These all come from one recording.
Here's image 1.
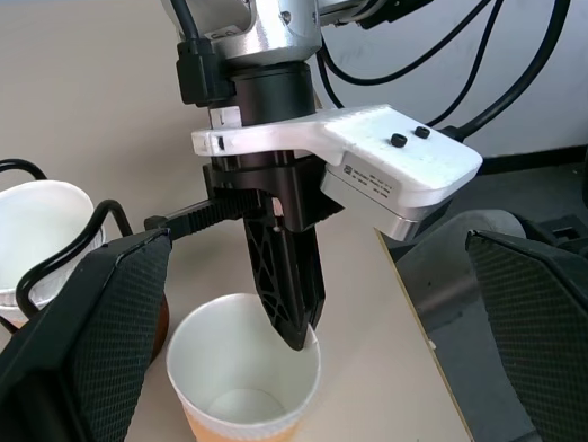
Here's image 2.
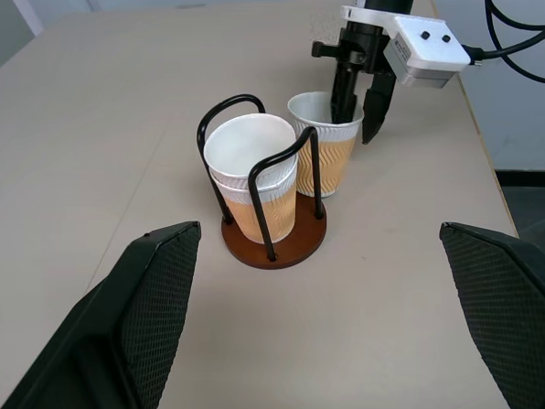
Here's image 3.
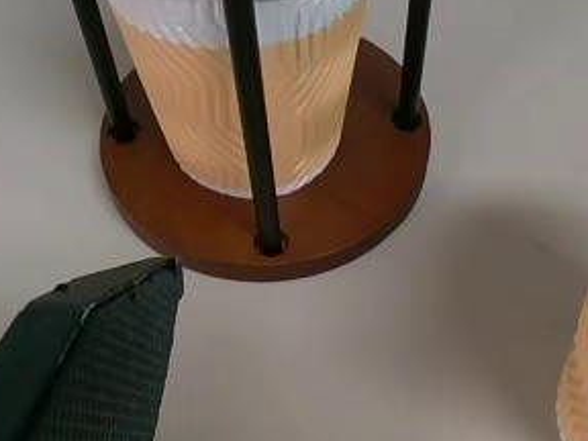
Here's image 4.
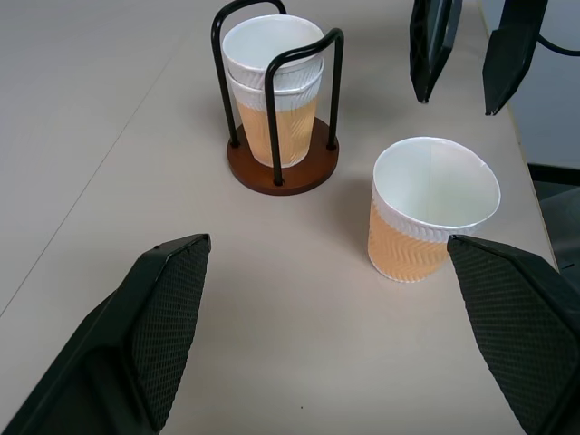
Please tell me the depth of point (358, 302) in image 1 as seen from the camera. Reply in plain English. Estimated at 32.2 cm.
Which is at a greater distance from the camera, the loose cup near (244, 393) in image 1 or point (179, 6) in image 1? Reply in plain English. The loose cup near (244, 393) in image 1 is the farther one.
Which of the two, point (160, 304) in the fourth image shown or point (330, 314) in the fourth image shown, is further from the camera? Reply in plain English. Point (330, 314) in the fourth image shown sits farther back.
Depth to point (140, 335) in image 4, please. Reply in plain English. Around 6.3 cm.
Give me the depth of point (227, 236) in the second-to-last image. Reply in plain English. I'd say 23.4 cm.
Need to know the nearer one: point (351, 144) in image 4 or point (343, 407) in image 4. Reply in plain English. Point (343, 407) in image 4 is in front.
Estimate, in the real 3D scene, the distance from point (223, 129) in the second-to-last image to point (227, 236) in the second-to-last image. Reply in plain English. 3.8 cm
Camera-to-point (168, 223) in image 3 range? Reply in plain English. I'd say 23.7 cm.
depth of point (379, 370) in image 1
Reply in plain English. I'd estimate 29.2 cm.
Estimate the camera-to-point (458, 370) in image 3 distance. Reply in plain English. 21.8 cm from the camera.
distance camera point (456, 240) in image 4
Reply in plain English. It's roughly 10.1 cm from the lens.
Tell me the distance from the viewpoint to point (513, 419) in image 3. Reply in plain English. Approximately 20.9 cm.
